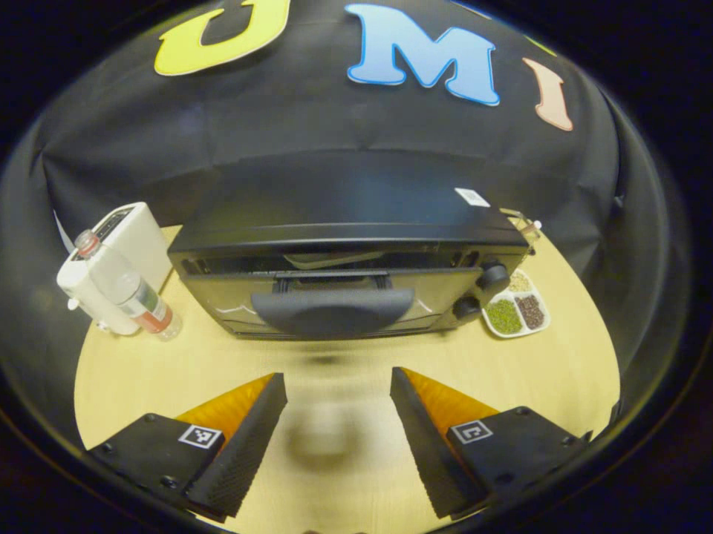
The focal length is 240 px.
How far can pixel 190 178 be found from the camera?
427 mm

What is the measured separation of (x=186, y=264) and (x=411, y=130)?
50.2cm

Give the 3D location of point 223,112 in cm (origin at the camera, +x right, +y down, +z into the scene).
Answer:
(-25.8, -36.5, 32.8)

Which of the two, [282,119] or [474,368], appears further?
[282,119]

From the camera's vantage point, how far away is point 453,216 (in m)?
0.191

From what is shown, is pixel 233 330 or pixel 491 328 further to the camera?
pixel 491 328

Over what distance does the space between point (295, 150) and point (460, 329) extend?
0.491 meters

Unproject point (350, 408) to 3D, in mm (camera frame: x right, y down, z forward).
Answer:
(-3, 182, 225)

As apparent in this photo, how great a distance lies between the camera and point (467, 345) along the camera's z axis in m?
0.292

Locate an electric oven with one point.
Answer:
(346, 285)

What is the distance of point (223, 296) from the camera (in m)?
0.180

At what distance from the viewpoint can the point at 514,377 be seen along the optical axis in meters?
0.250

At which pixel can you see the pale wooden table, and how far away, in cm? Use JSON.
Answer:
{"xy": [331, 370], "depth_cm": 26.0}

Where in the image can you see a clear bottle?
(127, 285)

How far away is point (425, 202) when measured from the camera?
0.671ft

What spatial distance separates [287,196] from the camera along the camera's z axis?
200 millimetres

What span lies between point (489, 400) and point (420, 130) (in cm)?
56.9

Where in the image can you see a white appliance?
[127,245]

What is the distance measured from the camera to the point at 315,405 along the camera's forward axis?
0.738 feet

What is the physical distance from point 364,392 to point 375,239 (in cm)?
20.4

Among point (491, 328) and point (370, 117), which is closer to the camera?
point (491, 328)
